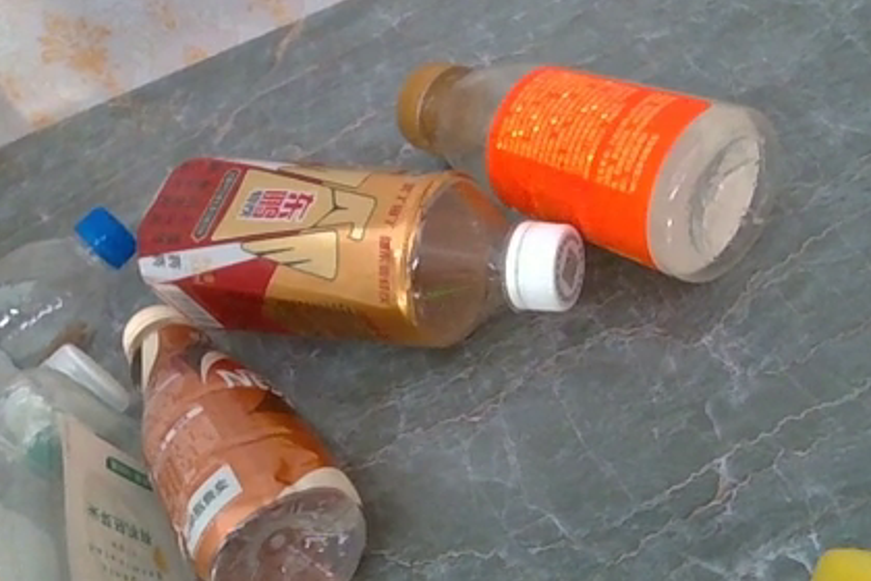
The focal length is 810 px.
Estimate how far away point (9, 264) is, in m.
0.388
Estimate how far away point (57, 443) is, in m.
0.277
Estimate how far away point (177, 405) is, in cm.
28.2
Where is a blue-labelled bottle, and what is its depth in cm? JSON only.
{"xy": [38, 301], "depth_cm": 38.8}
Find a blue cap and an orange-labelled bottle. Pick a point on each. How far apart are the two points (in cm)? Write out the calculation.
Blue cap: pixel (102, 229), depth ~ 40.0 cm
Orange-labelled bottle: pixel (660, 175), depth ~ 24.5 cm
Difference in the image plane ~ 22.5 cm
Depth difference = 40.0 - 24.5 = 15.5 cm
Distance = sqrt(difference in the image plane**2 + depth difference**2) = sqrt(22.5**2 + 15.5**2) = 27.3 cm
